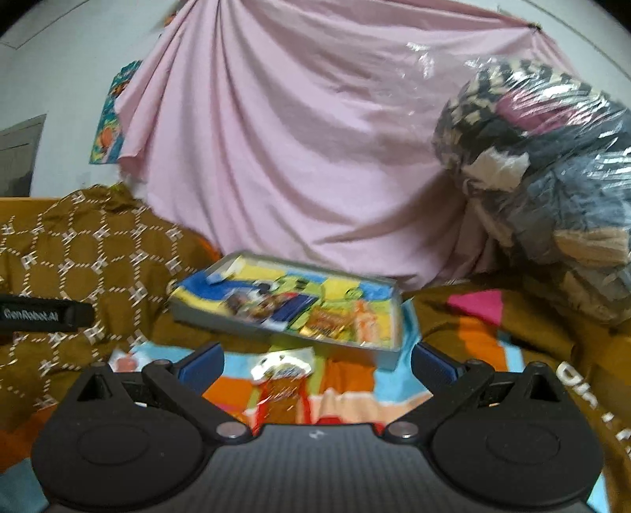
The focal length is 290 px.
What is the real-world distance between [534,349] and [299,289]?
1.419 feet

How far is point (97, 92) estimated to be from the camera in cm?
67.4

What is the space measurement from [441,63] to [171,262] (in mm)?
623

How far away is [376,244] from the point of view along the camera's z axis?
61.1 centimetres

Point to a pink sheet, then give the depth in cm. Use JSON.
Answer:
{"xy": [300, 158], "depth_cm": 61.2}

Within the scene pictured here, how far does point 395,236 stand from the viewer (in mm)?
615

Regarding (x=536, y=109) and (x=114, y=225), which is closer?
(x=536, y=109)

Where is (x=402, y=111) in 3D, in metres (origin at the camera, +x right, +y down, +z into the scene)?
(0.194, -0.377, 0.583)

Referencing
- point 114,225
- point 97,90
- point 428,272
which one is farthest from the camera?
point 97,90

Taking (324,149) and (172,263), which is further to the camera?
(324,149)

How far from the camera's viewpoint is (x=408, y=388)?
336mm

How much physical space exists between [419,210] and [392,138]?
17.3 centimetres

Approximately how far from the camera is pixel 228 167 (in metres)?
0.615

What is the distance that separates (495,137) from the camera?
33.6 cm

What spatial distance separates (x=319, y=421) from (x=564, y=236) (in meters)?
0.387

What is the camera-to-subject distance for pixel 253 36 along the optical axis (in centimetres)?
56.3

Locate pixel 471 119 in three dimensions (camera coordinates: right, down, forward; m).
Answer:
(0.231, -0.233, 0.352)

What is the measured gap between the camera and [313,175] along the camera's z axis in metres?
0.611

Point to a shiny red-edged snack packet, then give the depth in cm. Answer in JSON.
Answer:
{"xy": [282, 383], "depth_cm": 33.1}
